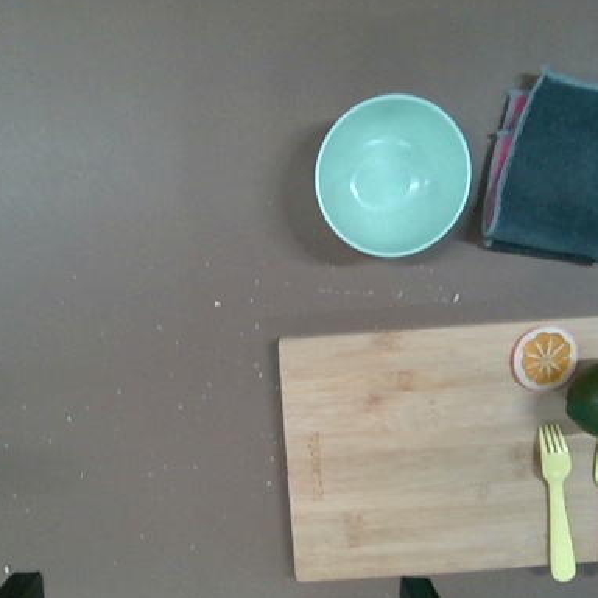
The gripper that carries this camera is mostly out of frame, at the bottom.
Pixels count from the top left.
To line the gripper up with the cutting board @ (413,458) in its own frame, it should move 5.8 inches right and 2.5 inches down.
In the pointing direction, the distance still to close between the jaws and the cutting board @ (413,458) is 15.0 inches.
